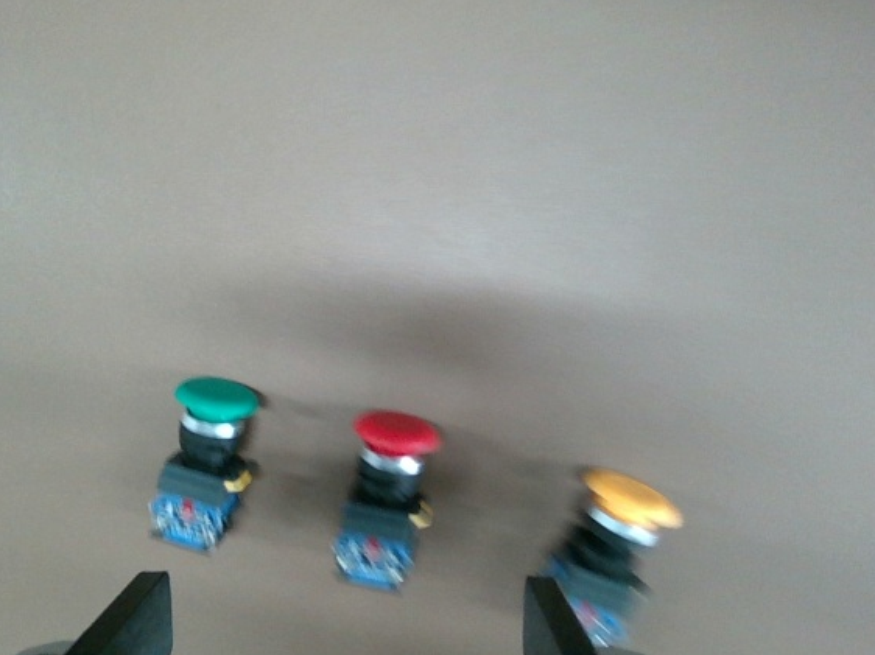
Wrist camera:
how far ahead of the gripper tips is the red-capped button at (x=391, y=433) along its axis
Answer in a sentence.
The gripper's remaining advance to be level with the red-capped button at (x=391, y=433) is 109mm.
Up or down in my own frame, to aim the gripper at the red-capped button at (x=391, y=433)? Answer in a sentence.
In the gripper's frame, pointing straight at the red-capped button at (x=391, y=433) requires the gripper to move up.
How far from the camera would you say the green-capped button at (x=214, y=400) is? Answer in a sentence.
The z-distance from the camera to the green-capped button at (x=214, y=400) is 277mm.
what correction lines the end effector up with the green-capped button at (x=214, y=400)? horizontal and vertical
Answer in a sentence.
The lateral and vertical move bringing the gripper in line with the green-capped button at (x=214, y=400) is 70mm left and 34mm up.
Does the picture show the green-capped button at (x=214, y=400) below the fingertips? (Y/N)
N.
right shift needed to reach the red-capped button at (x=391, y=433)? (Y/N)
Y
